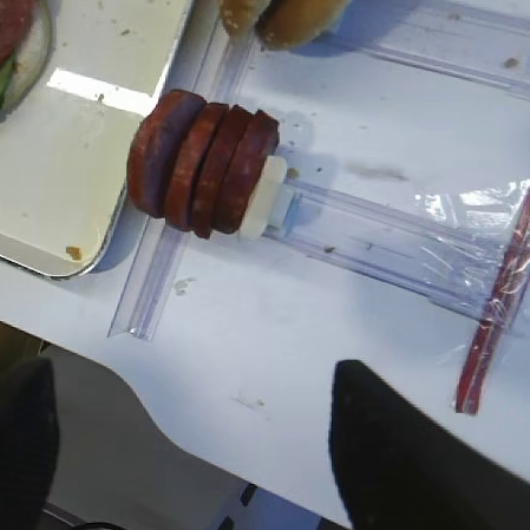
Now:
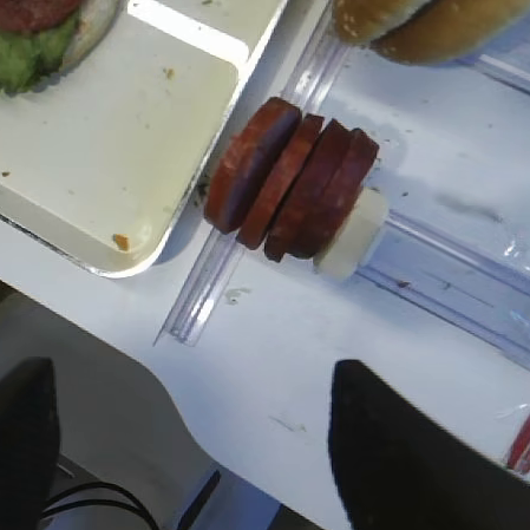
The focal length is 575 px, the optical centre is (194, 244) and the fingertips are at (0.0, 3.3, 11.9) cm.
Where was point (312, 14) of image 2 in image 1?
[218, 35]
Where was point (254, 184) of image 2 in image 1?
[169, 164]
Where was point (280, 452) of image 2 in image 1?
[244, 432]
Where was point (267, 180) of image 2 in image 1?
[178, 157]
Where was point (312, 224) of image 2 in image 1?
[225, 193]
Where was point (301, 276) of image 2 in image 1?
[238, 258]
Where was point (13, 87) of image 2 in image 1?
out of view
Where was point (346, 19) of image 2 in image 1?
[226, 14]
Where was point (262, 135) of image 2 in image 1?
[165, 117]
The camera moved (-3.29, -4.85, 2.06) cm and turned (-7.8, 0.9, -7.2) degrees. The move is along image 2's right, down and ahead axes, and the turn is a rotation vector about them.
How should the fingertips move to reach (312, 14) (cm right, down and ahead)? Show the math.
Match in image 1: (218, 35)
Lens distortion: small
Without the rotation = (218, 35) rotated by (7.8, -0.9, 7.2) degrees = (243, -54)
Disparity in x = 243 - 312 = -69 px
Pixels from centre = 243 - 194 = 49 px
Depth = (focal length * move right - pixels from centre * move ahead) / disparity = (575 * (-3.29) - 49 * 2.06) / (-69) = (-1891.75 - 100.94) / (-69) = -1992.69 / (-69) = 28.9 cm
Right of the camera = (x - centre x) * depth / focal length = (312 - 194) * 28.9 / 575 = 5.9 cm
Down from the camera = (y - centre y) * depth / focal length = (14 - 244) * 28.9 / 575 = -11.6 cm
Offset = (right, down, depth) - fingertips = (5.9, -11.6, 28.9) - (0.0, 3.3, 11.9) = (5.9, -14.9, 17.0) cm
Would closing now pinch that exact spot? no
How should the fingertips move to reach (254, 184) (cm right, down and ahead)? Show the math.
Match in image 1: (169, 164)
Lens distortion: small
Without the rotation = (169, 164) rotated by (7.8, -0.9, 7.2) degrees = (175, 79)
Disparity in y = 79 - 184 = -105 px
Pixels from centre = 79 - 244 = -165 px
Depth = (focal length * move down - pixels from centre * move ahead) / disparity = (575 * (-4.85) - (-165) * 2.06) / (-105) = (-2788.75 - (-339.9)) / (-105) = -2448.85 / (-105) = 23.3 cm
Right of the camera = (x - centre x) * depth / focal length = (254 - 194) * 23.3 / 575 = 2.4 cm
Down from the camera = (y - centre y) * depth / focal length = (184 - 244) * 23.3 / 575 = -2.4 cm
Offset = (right, down, depth) - fingertips = (2.4, -2.4, 23.3) - (0.0, 3.3, 11.9) = (2.4, -5.7, 11.4) cm
Would closing now pinch that exact spot? no
